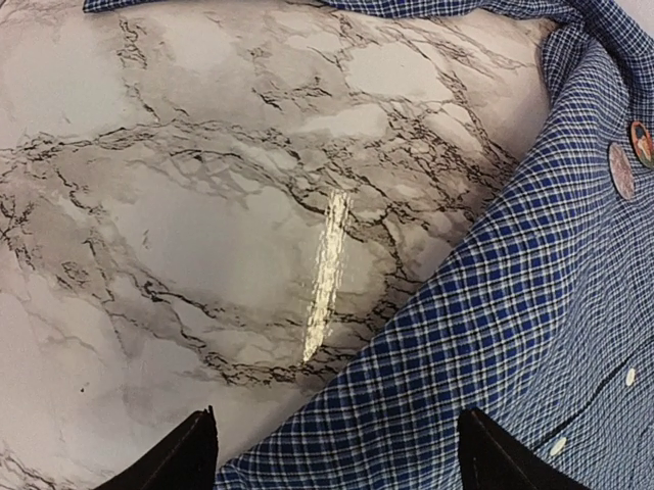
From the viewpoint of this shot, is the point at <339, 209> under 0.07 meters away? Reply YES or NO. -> NO.
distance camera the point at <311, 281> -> About 0.134 meters.
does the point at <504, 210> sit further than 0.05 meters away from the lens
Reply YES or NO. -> YES.
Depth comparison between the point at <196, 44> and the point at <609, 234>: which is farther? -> the point at <609, 234>
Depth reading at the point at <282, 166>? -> Estimated at 0.138 meters.
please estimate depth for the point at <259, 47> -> 0.144 meters.
